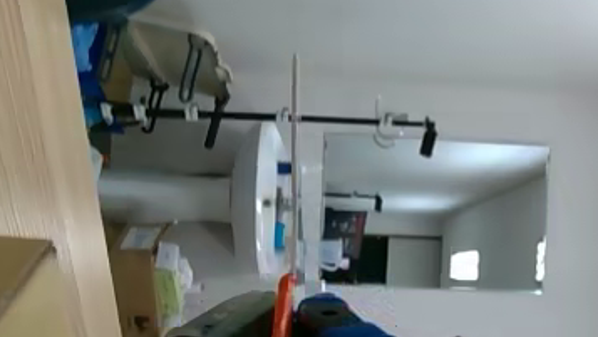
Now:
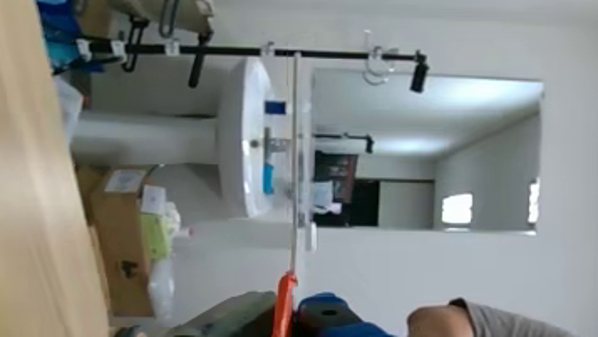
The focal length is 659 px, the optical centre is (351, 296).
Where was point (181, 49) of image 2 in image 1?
[199, 114]
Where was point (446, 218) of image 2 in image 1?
[453, 275]
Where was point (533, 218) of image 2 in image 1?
[540, 277]
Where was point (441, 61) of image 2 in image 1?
[449, 126]
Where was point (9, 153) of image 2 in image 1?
[51, 229]
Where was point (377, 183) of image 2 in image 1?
[386, 240]
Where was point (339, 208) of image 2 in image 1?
[347, 264]
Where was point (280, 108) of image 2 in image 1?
[289, 167]
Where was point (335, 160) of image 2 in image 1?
[345, 216]
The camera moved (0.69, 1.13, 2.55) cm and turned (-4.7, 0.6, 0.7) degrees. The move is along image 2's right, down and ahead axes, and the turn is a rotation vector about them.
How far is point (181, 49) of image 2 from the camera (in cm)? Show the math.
In image 1: (199, 114)
Lens distortion: small
Corrected for the turn = (199, 114) rotated by (4.7, -0.6, -0.7) degrees = (185, 56)
Shift in y = 56 - 49 = 7 px, too small to triangulate
Depth: about 168.4 cm
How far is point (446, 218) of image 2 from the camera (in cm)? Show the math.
In image 1: (453, 275)
Lens distortion: small
Corrected for the turn = (453, 275) rotated by (4.7, -0.6, -0.7) degrees = (446, 219)
Shift in y = 219 - 218 = 1 px, too small to triangulate
Depth: about 260.9 cm
